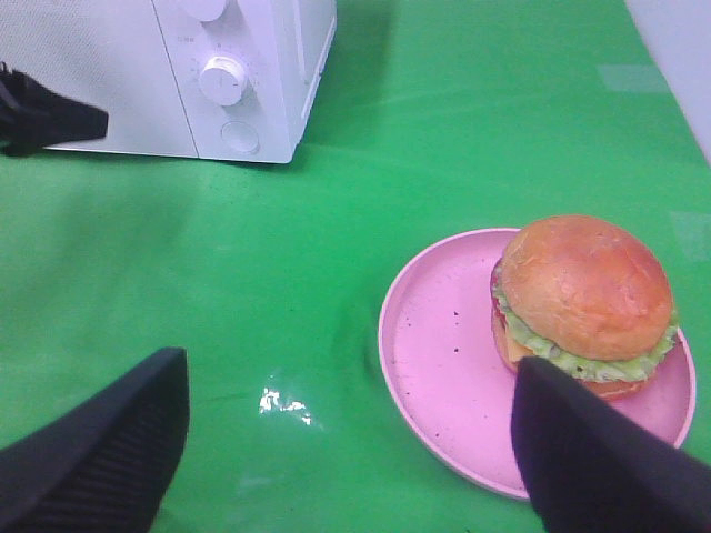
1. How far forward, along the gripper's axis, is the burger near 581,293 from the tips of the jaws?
7.9 in
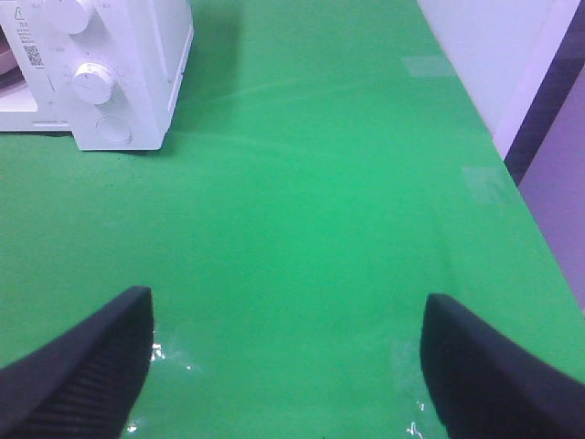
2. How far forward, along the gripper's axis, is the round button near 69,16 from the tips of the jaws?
12.7 in
